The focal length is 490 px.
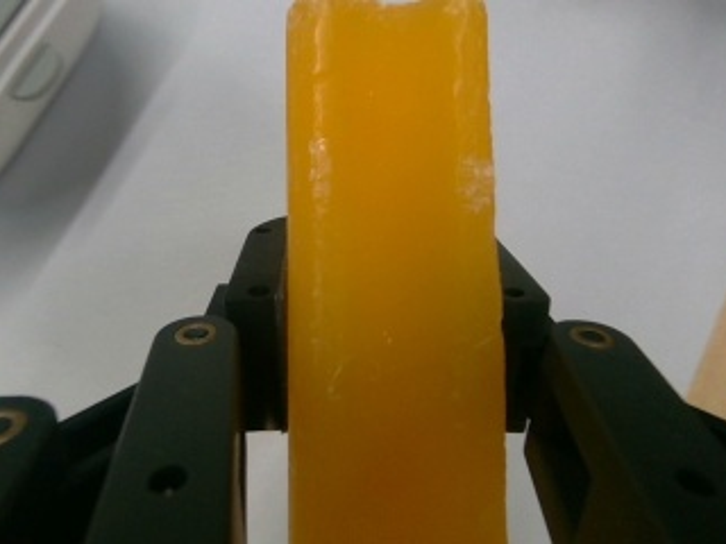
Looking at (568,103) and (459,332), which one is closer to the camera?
(459,332)

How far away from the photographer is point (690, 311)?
0.202 m

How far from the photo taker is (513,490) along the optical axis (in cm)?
18.1

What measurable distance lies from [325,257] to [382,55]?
0.028 m

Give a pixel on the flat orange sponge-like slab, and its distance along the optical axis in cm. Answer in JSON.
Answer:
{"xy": [393, 284], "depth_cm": 6.7}

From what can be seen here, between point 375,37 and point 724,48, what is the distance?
0.237 m

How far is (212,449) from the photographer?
2.12 inches

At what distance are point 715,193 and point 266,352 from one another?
0.216 meters

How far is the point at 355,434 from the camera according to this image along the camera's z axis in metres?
0.067

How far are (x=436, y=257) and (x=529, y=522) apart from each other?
0.498ft

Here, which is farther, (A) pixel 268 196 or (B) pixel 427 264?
(A) pixel 268 196

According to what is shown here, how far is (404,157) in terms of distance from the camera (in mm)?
67

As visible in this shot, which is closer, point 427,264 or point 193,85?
point 427,264

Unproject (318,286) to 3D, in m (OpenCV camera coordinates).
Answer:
(-0.006, 0.002, 0.067)

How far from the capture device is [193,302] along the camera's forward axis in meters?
0.182

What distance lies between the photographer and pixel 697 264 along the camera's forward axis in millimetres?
206

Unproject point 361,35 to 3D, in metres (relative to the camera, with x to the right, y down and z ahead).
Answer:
(0.000, -0.032, 0.067)

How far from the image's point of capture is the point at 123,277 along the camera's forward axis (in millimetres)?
181
